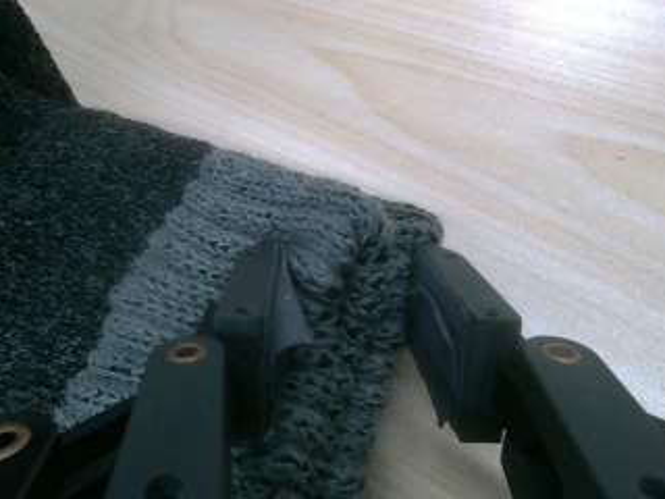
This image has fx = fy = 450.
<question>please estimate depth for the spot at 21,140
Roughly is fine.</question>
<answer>6 inches</answer>
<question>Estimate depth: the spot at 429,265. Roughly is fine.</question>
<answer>4 inches</answer>
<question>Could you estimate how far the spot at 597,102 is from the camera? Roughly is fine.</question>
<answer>5 inches</answer>
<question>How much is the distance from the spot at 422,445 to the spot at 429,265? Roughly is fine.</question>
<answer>2 inches</answer>
